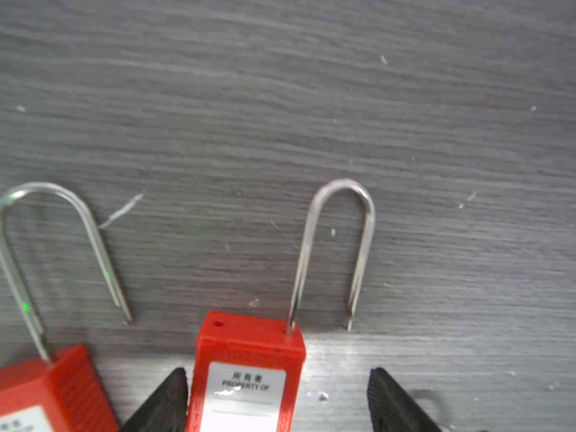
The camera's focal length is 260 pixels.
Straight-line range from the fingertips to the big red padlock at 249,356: 15mm.
